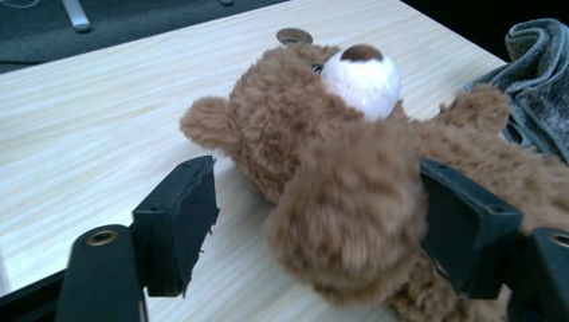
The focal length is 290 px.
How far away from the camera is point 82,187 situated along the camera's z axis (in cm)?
22.8

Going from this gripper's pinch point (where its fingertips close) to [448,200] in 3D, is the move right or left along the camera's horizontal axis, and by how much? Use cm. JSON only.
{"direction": "right", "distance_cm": 3.4}

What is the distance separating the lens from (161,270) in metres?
0.066

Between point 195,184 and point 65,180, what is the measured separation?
211 millimetres

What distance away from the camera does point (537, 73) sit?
0.291 metres

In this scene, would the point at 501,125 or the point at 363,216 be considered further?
the point at 501,125

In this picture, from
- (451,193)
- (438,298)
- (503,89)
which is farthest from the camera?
(503,89)

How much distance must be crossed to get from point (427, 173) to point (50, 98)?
335 millimetres

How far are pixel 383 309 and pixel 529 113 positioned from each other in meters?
0.269

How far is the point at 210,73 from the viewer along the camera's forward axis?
0.327 meters

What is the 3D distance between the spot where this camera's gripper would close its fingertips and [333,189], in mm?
28

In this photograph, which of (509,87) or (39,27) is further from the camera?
(39,27)

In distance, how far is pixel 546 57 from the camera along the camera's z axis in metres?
0.279

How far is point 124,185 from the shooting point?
0.764 feet

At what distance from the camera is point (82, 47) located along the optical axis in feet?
4.202

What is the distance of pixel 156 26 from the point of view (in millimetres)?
1449

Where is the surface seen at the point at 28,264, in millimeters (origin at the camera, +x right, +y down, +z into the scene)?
(-169, 68, 191)

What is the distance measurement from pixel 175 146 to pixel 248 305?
14.9cm

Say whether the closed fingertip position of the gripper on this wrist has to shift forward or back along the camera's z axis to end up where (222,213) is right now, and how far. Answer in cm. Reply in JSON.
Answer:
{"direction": "forward", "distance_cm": 11.6}

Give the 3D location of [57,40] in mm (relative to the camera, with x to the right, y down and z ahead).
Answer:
(-1013, -537, 1286)

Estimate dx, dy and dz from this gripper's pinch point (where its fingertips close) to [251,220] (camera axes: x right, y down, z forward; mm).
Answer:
(-35, 39, 116)

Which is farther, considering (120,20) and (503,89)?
(120,20)

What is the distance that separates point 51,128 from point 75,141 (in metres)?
0.028

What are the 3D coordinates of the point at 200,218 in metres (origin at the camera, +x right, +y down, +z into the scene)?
(-0.024, 0.016, 0.082)

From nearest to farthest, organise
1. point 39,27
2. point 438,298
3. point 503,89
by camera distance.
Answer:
point 438,298 → point 503,89 → point 39,27

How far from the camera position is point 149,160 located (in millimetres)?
250

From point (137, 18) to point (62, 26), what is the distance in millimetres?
328
